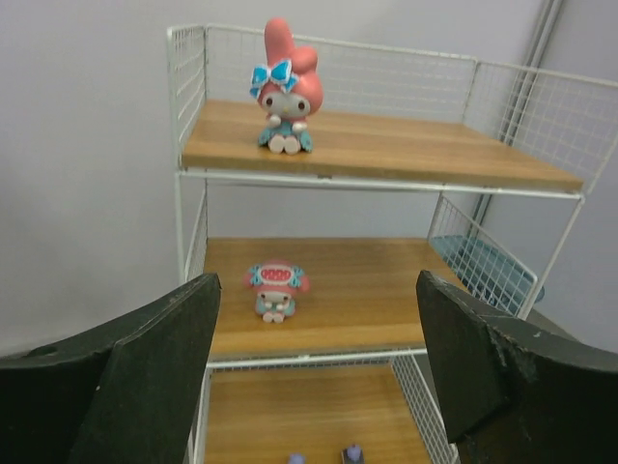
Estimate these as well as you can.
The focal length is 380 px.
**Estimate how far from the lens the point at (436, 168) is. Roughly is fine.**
Around 0.26 m.

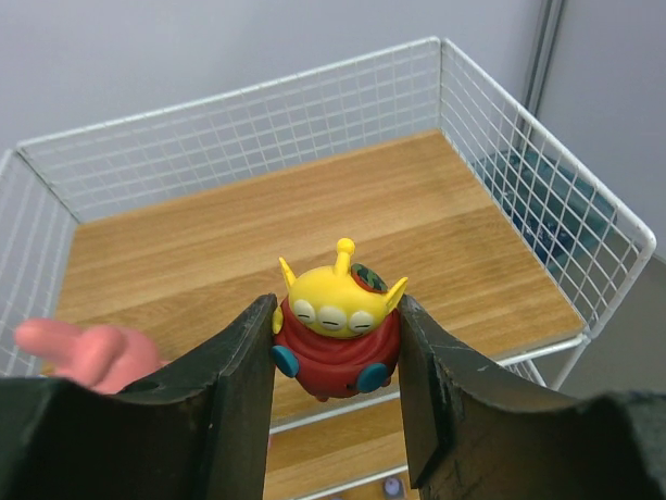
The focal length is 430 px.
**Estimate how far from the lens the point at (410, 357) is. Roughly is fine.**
Around 0.11 m.

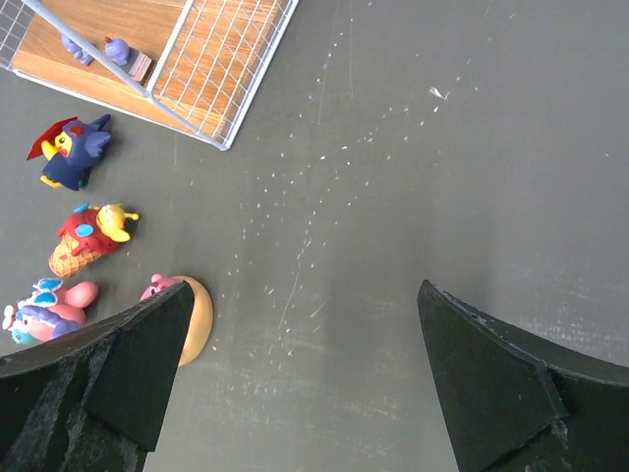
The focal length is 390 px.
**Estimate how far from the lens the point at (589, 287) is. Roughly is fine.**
Around 0.19 m.

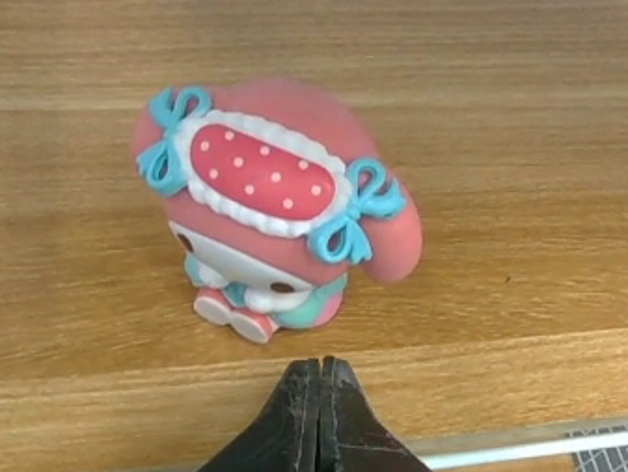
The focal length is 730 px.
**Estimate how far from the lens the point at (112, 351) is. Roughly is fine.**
Around 0.16 m.

